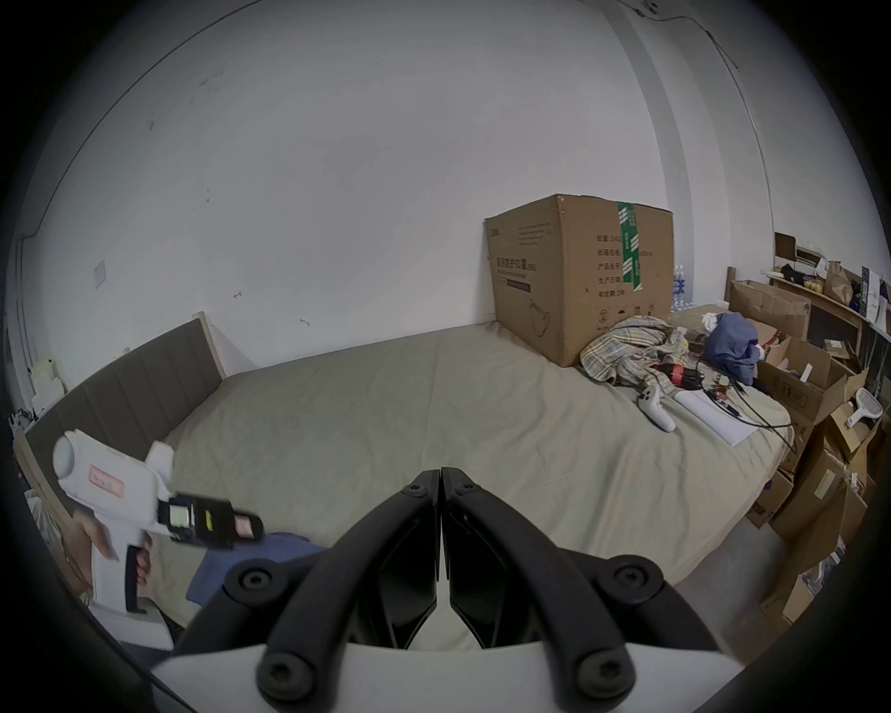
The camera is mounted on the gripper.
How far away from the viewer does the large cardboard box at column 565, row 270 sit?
The distance from the camera to the large cardboard box at column 565, row 270 comes out to 62.7 cm.
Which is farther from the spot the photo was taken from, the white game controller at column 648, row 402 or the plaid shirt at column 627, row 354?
Depth comparison of the white game controller at column 648, row 402 and the plaid shirt at column 627, row 354: the farther is the plaid shirt.
